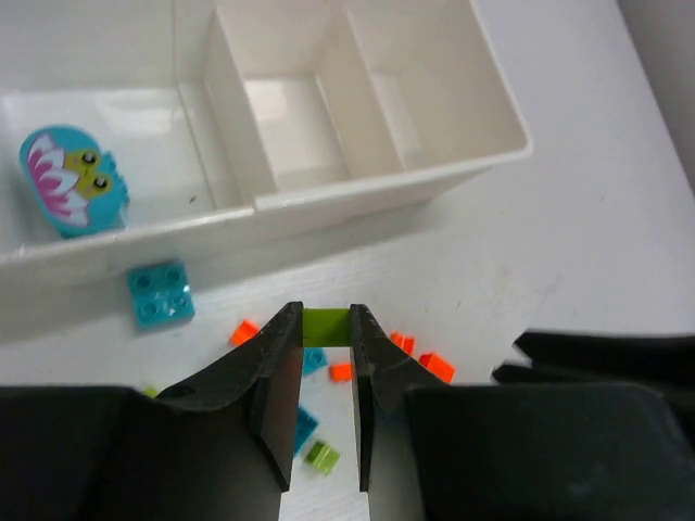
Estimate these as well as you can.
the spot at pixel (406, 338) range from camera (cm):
31.5
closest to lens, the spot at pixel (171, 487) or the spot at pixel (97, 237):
spot at pixel (171, 487)
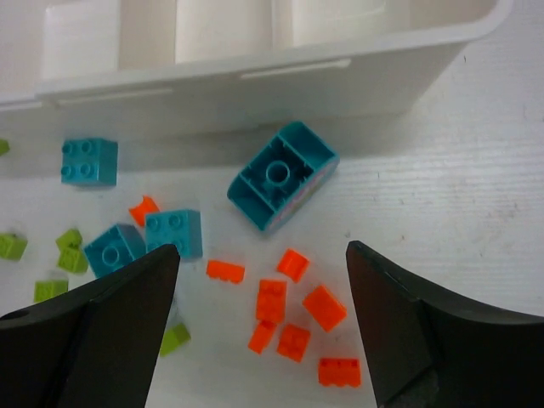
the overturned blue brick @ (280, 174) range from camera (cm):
18.3
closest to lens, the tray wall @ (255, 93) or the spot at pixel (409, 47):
spot at pixel (409, 47)
